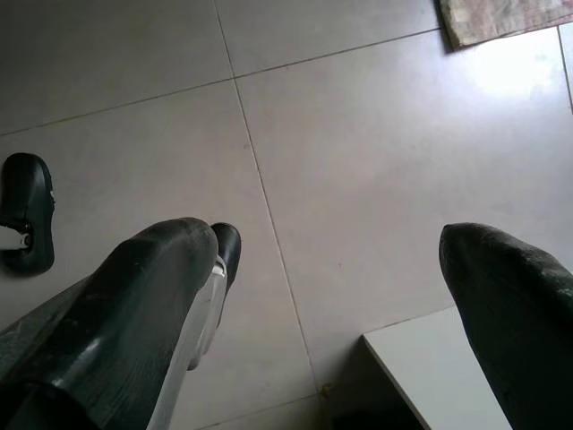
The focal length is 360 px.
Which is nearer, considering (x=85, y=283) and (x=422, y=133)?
(x=85, y=283)

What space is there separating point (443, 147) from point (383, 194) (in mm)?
141

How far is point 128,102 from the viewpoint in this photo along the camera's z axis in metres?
0.606

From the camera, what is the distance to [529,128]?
2.197 ft

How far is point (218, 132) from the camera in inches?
24.54

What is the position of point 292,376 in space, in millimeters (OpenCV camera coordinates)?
(15, 310, 681)

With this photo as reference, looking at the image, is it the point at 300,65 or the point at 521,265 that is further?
the point at 300,65

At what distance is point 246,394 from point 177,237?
688mm

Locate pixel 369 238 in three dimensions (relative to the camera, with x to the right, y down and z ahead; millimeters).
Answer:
(155, 49, 664)

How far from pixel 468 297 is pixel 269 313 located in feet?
1.984

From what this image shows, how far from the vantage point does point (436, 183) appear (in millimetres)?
664

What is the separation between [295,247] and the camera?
2.148ft

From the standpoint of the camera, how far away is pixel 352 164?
2.123 feet

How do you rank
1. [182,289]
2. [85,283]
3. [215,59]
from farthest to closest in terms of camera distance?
[215,59], [182,289], [85,283]

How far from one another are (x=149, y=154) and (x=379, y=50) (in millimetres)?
437

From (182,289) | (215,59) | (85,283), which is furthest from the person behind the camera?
(215,59)

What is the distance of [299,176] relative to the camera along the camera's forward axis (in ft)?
2.105

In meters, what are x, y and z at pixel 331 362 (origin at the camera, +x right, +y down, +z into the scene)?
(0.089, 0.284, 0.684)

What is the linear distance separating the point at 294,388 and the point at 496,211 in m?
0.508

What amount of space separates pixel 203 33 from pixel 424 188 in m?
0.473

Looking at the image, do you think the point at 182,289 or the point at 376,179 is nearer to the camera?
the point at 182,289

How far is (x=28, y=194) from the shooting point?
0.587 metres

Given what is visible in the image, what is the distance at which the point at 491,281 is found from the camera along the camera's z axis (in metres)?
0.076
